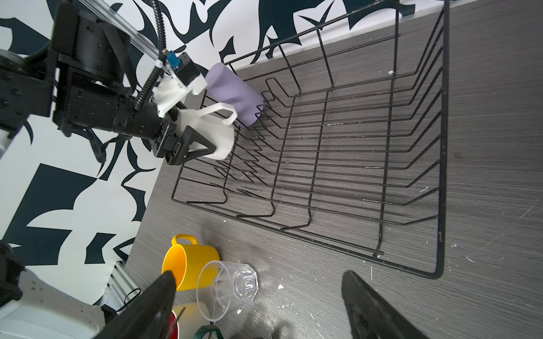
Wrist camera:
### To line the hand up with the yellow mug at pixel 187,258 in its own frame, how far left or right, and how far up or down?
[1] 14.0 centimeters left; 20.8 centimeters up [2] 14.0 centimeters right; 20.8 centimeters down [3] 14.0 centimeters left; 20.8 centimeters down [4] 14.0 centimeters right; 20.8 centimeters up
[3] 14.0 centimeters left; 20.8 centimeters down

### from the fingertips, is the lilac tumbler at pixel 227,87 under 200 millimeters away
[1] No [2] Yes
[1] No

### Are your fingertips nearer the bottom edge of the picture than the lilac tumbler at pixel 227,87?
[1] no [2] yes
[2] yes

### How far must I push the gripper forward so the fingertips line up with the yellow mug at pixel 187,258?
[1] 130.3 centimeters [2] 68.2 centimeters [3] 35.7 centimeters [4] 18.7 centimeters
[4] 18.7 centimeters

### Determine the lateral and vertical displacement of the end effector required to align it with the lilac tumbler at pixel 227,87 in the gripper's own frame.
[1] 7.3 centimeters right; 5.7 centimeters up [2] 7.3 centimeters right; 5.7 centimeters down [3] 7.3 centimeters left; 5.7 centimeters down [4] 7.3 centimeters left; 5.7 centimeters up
[4] 7.3 centimeters left; 5.7 centimeters up

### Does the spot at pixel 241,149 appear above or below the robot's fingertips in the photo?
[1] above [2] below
[1] above

